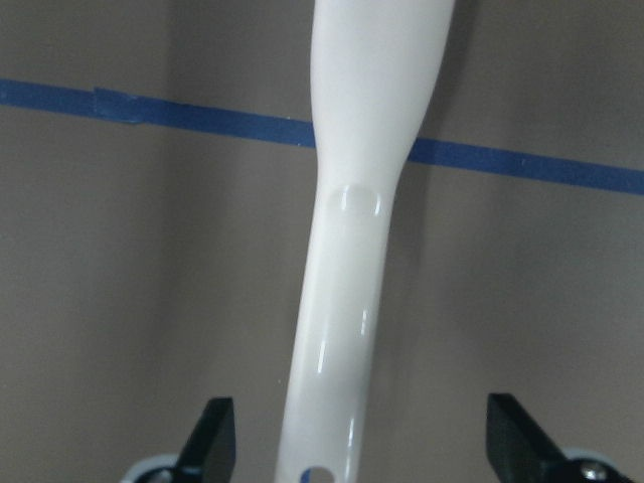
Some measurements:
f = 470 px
Input: Is the spot at pixel (354, 122) out past 0.06 metres from the camera?
Output: yep
Input: distance from camera to the spot at pixel (562, 318)?
Output: about 0.207 metres
Input: What is the distance between the camera and the spot at pixel (88, 33)?
Output: about 0.173 metres
